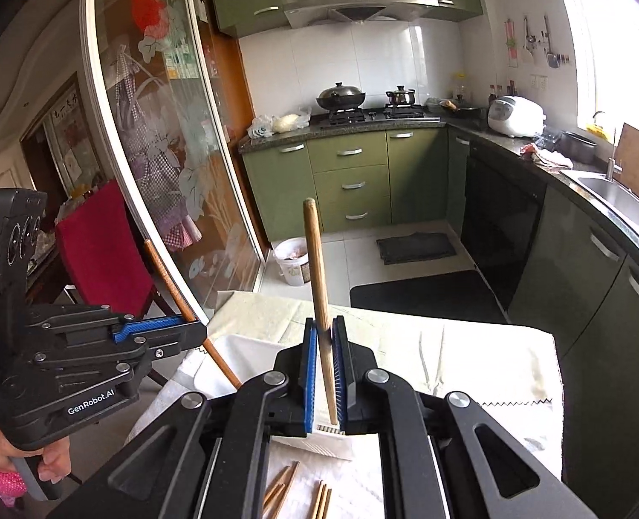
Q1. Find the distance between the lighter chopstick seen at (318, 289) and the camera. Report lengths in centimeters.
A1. Approximately 11.7cm

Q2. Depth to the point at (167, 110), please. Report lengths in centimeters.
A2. Approximately 75.8cm

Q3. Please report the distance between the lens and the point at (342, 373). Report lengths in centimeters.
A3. Approximately 8.2cm

